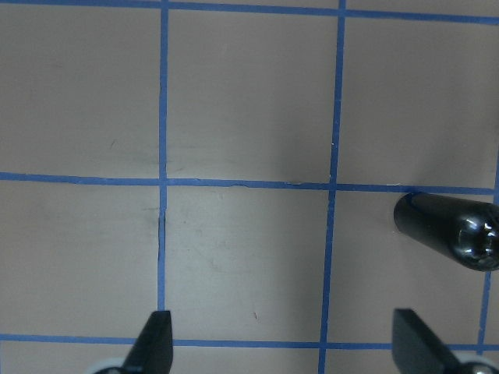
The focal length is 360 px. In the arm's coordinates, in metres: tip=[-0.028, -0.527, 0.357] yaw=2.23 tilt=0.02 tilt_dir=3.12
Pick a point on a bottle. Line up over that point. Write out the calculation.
Bottle: at (460, 227)
Going straight down, the gripper lands at: (256, 206)
Offset right in the picture: about 0.201 m
Offset up in the picture: about -0.002 m
Picture right, in the arm's axes = (cos(yaw), sin(yaw)) = (cos(2.23), sin(2.23)) = (-0.612, 0.790)
Picture up, in the arm's axes = (-sin(yaw), cos(yaw)) = (-0.790, -0.612)
Move = offset right * picture right + offset up * picture up = 0.201 * (-0.612, 0.790) + (-0.002) * (-0.790, -0.612) = (-0.121, 0.160) m
New position = tip + move = (-0.028, -0.527) + (-0.121, 0.160) = (-0.149, -0.367) m
Length of the move = sqrt((-0.121)^2 + 0.160^2) = 0.201 m
Lined up to begin with (within 0.02 m)? 0.201 >= 0.02, so no
